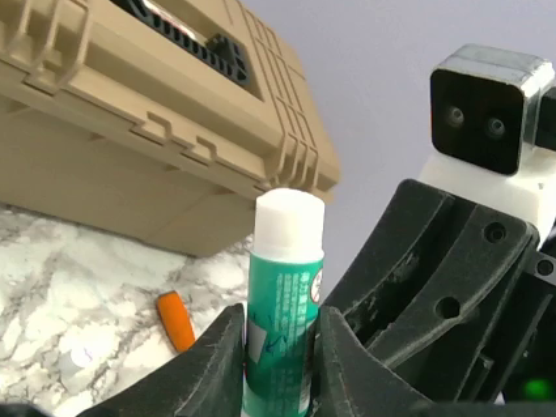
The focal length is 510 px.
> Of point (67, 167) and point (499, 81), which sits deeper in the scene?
Point (67, 167)
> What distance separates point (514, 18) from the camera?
About 64.7 cm
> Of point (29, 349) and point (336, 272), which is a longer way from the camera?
Point (336, 272)
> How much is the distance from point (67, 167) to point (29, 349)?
About 15.3 cm
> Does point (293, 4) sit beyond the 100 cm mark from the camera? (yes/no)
No
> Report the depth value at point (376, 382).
About 8.7 cm
